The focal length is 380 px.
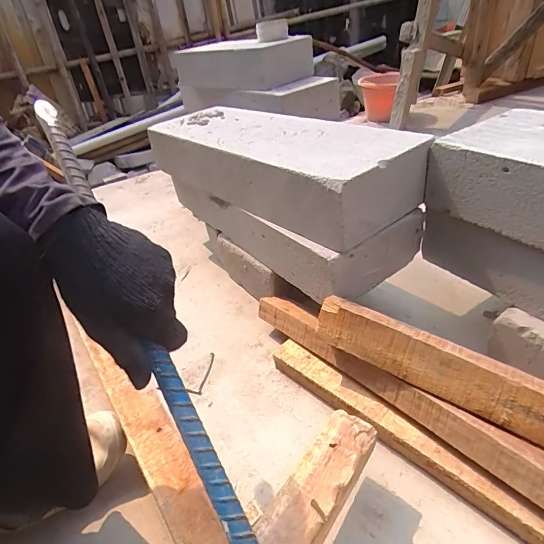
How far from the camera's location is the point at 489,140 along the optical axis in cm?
51.3

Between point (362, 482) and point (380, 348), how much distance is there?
0.534ft

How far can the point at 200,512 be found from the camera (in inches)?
15.26

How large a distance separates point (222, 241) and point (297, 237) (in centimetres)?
28.0

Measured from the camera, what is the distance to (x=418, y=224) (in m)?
0.598

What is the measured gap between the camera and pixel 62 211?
0.973ft

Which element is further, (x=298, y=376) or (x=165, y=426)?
(x=298, y=376)

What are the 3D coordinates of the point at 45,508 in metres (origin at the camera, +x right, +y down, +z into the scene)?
(-0.249, 0.260, 0.416)

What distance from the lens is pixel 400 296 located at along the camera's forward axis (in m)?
0.745

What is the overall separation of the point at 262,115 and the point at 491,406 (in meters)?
0.685

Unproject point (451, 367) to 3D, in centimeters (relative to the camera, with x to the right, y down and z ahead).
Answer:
(20.4, 10.8, 42.9)

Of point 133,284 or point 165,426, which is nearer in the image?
point 133,284

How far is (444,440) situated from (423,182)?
1.201ft

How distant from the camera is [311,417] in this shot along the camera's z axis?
0.539 meters

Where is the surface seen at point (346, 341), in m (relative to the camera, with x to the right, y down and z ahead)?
(0.099, 0.092, 0.501)

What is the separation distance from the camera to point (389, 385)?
0.483 m

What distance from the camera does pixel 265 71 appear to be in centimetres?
104.8

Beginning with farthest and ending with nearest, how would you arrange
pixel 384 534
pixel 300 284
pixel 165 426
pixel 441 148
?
1. pixel 300 284
2. pixel 441 148
3. pixel 165 426
4. pixel 384 534

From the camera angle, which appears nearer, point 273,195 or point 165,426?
point 165,426

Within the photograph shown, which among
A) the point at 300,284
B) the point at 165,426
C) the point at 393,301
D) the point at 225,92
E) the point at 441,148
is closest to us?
the point at 165,426

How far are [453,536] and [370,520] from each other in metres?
0.086

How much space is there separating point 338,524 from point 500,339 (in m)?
0.333

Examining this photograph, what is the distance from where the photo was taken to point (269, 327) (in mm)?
703
